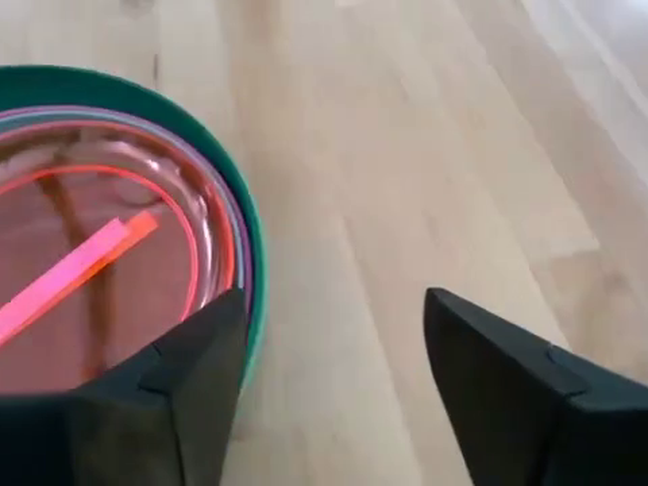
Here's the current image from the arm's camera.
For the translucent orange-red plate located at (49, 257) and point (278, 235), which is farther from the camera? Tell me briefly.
The farther one is point (278, 235).
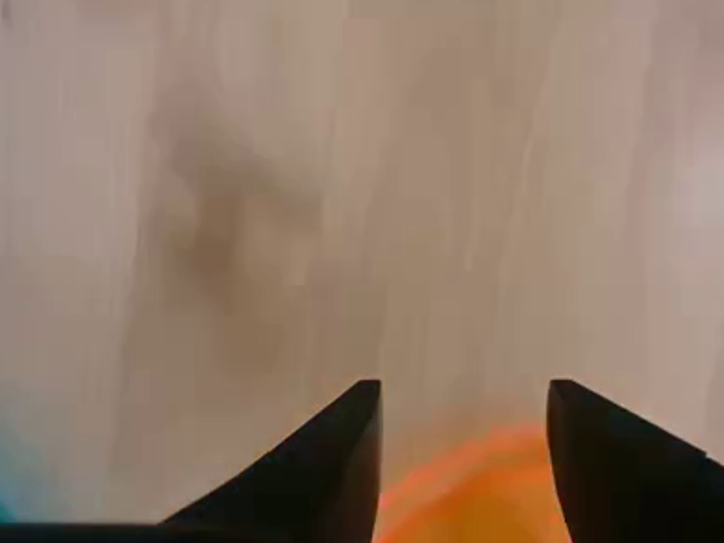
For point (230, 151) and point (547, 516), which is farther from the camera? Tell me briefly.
The farther one is point (547, 516).
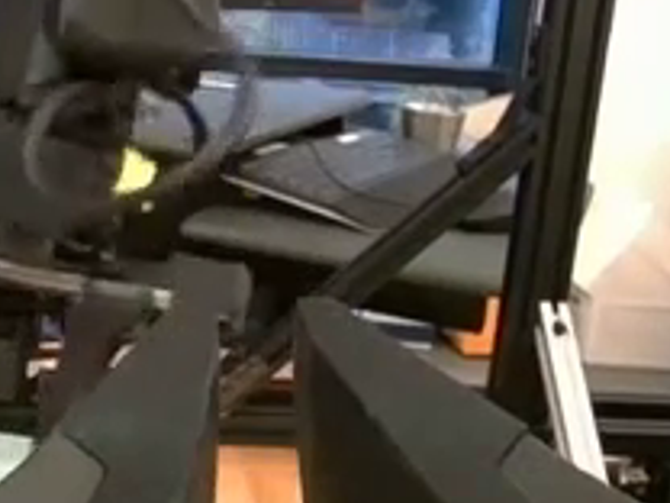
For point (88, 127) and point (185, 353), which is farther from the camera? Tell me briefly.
The farther one is point (88, 127).
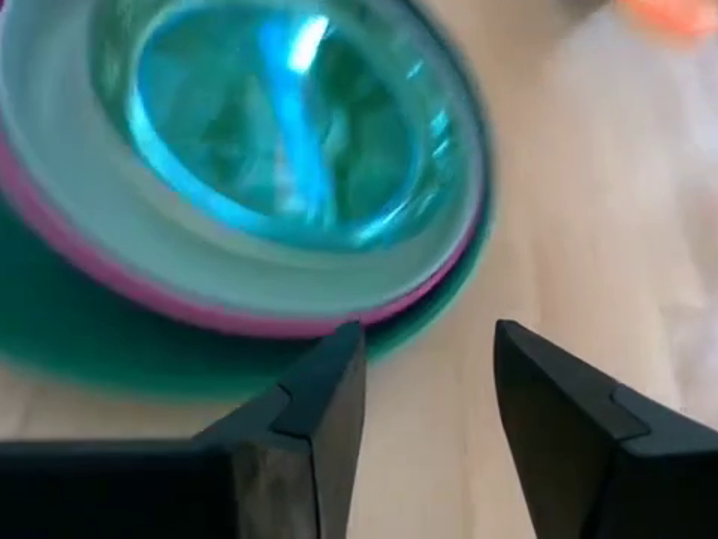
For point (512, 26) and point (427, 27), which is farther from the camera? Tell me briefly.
The farther one is point (512, 26).
